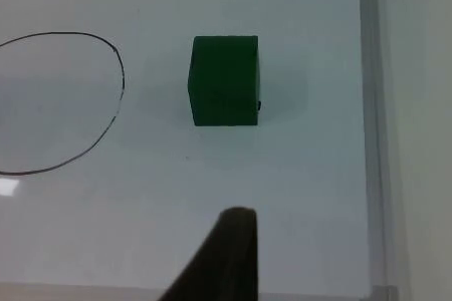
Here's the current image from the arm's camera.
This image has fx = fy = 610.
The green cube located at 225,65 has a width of 5.0 cm.
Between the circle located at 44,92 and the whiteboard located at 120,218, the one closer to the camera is the whiteboard.
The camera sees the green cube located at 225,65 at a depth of 44.6 cm.
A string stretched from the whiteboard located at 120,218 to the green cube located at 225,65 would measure 12.9 cm.
